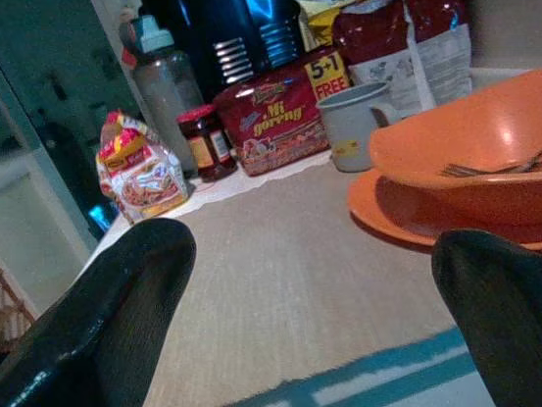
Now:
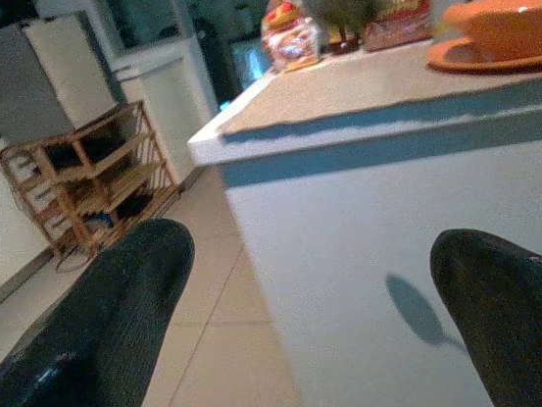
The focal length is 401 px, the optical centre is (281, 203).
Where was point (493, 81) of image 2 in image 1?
hidden
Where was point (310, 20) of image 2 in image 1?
[164, 146]
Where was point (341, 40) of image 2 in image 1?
[213, 163]
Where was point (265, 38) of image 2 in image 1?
[105, 181]
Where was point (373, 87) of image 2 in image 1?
[284, 281]
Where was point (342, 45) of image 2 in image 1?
[215, 170]
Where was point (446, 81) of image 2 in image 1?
[404, 270]
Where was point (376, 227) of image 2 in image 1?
out of view
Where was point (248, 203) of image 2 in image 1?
out of view
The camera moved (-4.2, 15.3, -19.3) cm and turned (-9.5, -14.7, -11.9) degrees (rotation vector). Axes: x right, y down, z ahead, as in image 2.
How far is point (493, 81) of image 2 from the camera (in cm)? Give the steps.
Same point in image 1: hidden, so can't triangulate
Depth ≈ 38.1 cm
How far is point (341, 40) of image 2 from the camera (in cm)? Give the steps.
Same point in image 1: (213, 163)
Lens distortion: small
With the camera's turn undone = (213, 163) rotated by (9.5, 14.7, 11.9) degrees = (333, 92)
Shift in y = 92 - 40 = 52 px
Pixels from centre = 92 - 203 = -111 px
Depth = (focal length × move down - pixels from centre × move ahead) / shift = (401 × 15.3 - (-111) × (-19.3)) / 52 = (6135.3 - 2142.3) / 52 = 3993 / 52 = 76.8 cm
